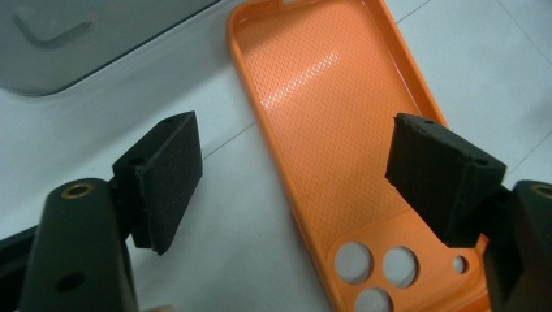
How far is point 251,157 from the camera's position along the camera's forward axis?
121mm

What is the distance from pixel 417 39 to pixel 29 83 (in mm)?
175

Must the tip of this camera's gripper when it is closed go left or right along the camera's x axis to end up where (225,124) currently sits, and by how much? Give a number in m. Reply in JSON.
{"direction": "left", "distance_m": 0.026}

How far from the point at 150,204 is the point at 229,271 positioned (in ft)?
0.176

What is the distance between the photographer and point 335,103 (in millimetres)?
128

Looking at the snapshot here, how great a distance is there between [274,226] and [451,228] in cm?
6.4

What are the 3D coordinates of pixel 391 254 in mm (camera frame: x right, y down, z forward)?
(49, 42, 120)

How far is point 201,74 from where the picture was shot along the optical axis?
12.4 centimetres

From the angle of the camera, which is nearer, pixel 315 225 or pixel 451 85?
pixel 315 225

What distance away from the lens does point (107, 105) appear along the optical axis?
0.115 metres

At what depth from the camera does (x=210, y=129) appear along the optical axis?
0.396ft

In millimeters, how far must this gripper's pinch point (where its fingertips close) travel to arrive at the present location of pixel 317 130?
22

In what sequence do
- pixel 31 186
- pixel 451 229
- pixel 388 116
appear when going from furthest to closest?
pixel 388 116 > pixel 31 186 > pixel 451 229

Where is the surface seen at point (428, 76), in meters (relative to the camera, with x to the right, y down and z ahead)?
(0.077, -0.040, 0.141)

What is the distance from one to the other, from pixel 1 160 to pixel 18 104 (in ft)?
0.074

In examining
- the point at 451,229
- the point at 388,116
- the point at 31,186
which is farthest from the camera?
the point at 388,116

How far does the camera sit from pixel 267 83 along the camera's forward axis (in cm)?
12.5

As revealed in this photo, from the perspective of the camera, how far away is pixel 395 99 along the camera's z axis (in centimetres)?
13.3

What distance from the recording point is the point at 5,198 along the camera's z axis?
0.105 metres

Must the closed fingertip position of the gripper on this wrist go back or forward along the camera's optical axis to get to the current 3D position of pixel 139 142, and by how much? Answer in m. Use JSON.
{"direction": "back", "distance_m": 0.027}

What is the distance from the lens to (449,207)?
0.251 feet

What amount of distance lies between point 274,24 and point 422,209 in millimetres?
100

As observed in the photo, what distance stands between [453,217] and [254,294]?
0.253 feet

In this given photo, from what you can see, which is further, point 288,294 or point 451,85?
point 451,85

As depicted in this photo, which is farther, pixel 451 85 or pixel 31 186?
pixel 451 85

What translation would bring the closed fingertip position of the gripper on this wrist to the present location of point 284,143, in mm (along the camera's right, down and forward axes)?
(-1, -1, 14)

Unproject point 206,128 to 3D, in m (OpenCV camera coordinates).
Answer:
(-0.030, -0.012, 0.121)
